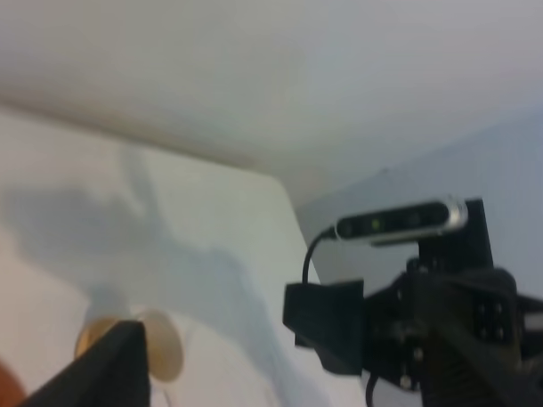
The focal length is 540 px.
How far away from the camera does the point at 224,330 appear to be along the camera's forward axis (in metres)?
0.42

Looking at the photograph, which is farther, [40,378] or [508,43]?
[508,43]

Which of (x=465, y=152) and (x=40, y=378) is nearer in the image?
(x=40, y=378)

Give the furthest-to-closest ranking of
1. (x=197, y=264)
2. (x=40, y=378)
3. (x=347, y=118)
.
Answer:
(x=347, y=118) > (x=197, y=264) > (x=40, y=378)

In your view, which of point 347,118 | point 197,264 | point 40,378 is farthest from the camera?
point 347,118

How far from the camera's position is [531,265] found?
27.61 inches

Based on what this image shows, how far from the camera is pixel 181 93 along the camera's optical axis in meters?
0.45

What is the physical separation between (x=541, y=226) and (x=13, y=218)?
24.81 inches

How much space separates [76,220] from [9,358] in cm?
8.9

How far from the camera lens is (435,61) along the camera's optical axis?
1.701 feet

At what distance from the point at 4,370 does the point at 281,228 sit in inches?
13.10

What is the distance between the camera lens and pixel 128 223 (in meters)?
0.36

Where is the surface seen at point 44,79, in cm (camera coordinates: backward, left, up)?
(-37.9, 15.7, 8.6)

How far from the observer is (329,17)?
415 millimetres

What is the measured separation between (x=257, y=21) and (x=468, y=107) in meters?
0.34

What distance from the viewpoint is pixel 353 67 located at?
0.49 m

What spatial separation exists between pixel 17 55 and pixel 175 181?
0.14 meters

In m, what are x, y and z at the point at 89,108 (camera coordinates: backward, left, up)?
(-0.425, 0.142, 0.074)

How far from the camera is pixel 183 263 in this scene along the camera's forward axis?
0.40 meters

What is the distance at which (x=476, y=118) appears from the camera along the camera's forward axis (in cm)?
68.6

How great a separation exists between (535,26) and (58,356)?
1.591 ft

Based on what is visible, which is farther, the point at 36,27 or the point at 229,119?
the point at 229,119

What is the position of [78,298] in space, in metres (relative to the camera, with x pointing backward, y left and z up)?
(-0.315, 0.111, -0.055)
